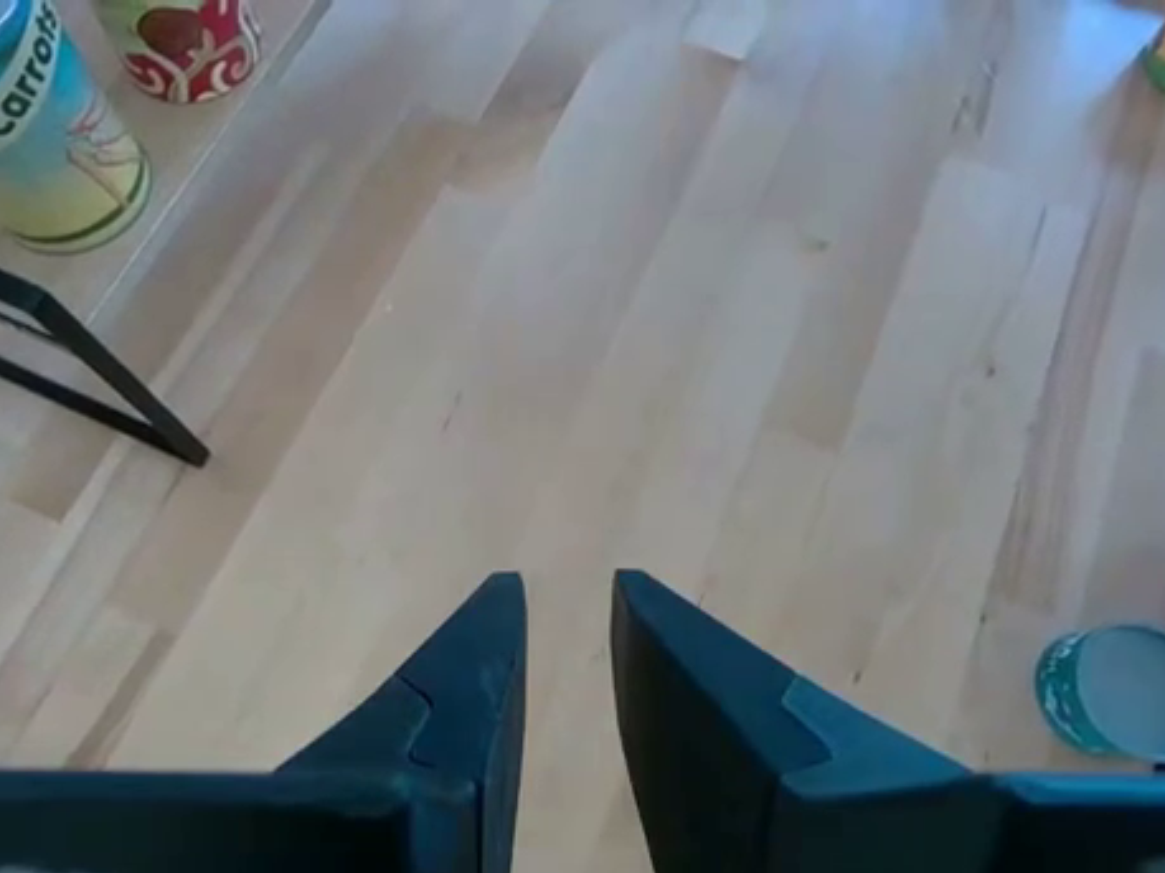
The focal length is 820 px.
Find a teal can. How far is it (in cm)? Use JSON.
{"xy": [1128, 694], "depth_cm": 38.4}
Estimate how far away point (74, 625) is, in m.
0.436
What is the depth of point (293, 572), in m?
0.443
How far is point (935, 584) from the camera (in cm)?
43.3
